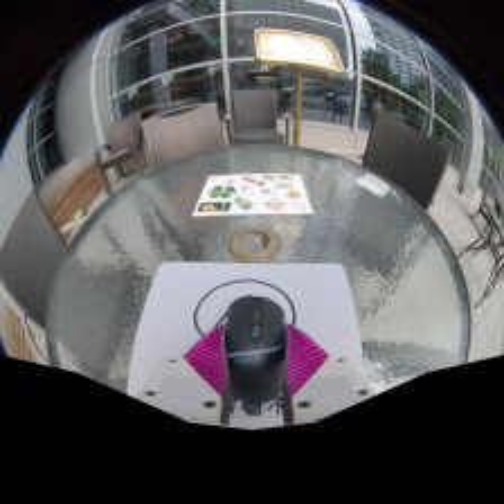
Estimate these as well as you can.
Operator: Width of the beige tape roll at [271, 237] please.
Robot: 7.3cm.
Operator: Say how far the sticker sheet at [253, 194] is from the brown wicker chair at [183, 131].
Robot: 98.6cm.
